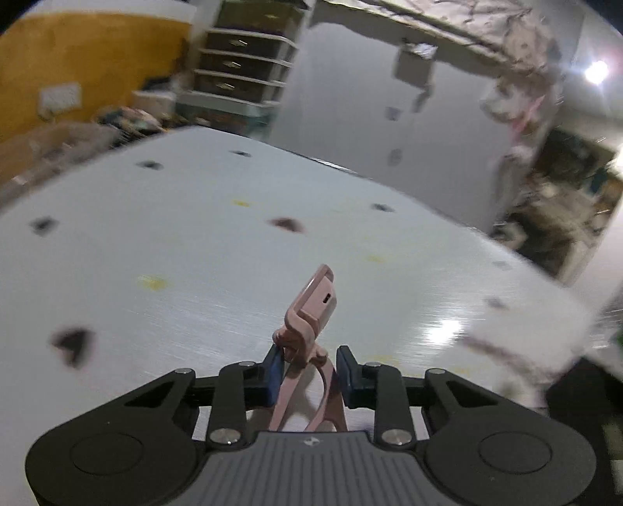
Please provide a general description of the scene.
A black gripper is positioned over a pale tabletop, with a pink object between its two fingers. The white surface is scattered with dark and yellow marks. A small set of drawers and assorted clutter appear blurred in the background.
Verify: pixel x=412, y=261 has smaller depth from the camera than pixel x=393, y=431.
No.
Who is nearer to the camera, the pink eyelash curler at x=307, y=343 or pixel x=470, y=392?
pixel x=470, y=392
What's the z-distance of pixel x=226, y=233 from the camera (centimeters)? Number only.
27.4
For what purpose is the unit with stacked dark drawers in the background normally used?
Storing small items.
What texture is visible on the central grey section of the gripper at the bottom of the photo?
Parallel ridges.
